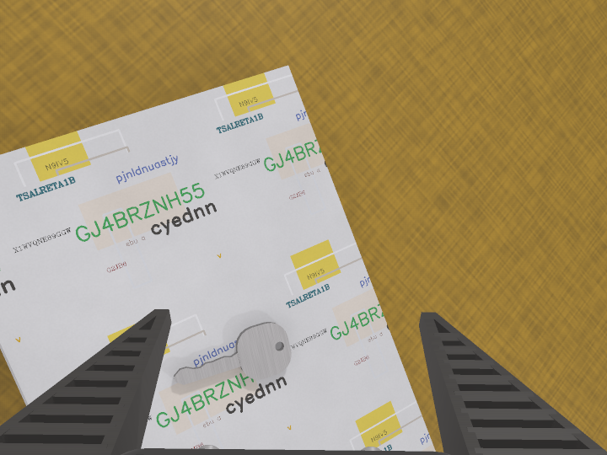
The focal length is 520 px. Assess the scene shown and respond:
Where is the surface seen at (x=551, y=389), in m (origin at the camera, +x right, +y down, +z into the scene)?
(0.145, 0.095, 0.300)

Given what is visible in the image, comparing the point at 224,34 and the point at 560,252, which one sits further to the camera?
the point at 560,252

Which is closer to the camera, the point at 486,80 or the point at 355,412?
the point at 355,412

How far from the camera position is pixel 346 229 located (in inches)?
9.44

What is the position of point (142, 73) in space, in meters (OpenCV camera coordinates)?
(-0.073, -0.070, 0.234)

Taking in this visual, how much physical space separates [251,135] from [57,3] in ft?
0.333

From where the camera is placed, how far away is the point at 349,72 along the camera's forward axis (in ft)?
0.874

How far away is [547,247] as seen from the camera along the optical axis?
30.3cm

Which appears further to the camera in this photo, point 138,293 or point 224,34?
point 224,34

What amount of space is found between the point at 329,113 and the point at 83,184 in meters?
0.123

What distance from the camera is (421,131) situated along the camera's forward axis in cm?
27.9

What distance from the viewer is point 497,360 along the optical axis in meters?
0.289

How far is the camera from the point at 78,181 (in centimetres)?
20.5

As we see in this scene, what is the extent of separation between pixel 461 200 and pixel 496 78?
0.075 meters

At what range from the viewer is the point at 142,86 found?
0.768 feet

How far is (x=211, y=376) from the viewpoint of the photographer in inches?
8.60

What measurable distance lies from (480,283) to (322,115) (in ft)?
0.419
